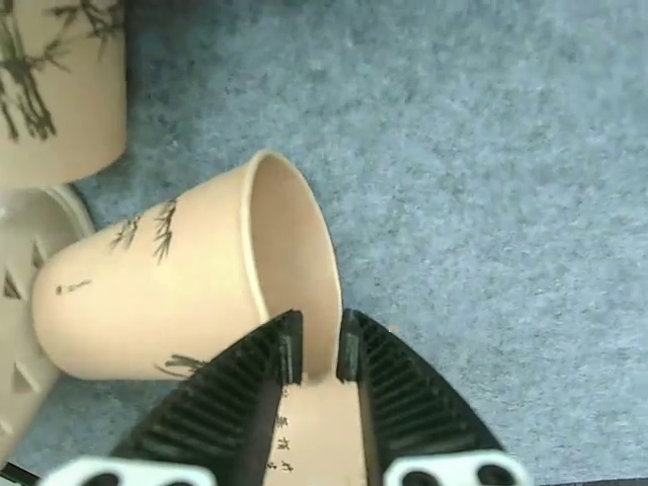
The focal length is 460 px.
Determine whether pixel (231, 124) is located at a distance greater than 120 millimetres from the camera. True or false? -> true
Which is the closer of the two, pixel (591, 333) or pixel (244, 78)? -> pixel (244, 78)
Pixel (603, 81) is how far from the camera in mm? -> 155
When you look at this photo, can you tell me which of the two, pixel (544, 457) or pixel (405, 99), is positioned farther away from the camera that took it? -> pixel (544, 457)
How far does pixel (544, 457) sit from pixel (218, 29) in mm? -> 287
